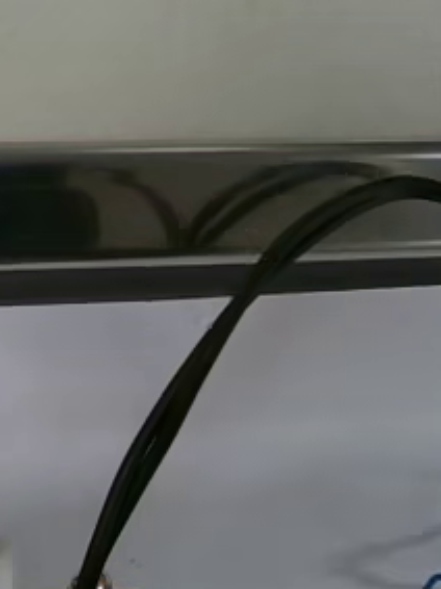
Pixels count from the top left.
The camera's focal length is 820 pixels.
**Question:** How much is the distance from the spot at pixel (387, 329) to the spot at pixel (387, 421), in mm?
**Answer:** 16 millimetres

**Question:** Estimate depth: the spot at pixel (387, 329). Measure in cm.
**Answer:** 13.5 centimetres

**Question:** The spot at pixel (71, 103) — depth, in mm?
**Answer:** 111 millimetres

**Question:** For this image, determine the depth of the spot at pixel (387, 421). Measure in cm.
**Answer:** 14.0 centimetres

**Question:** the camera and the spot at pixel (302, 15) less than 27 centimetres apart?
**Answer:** yep

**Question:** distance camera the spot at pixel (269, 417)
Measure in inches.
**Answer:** 5.2 inches

